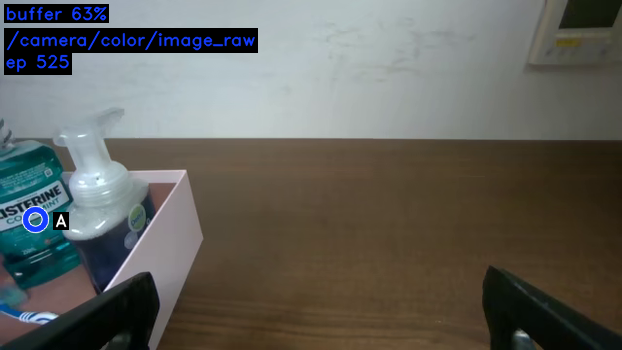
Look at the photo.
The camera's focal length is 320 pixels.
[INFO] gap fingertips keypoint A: 0.328 m
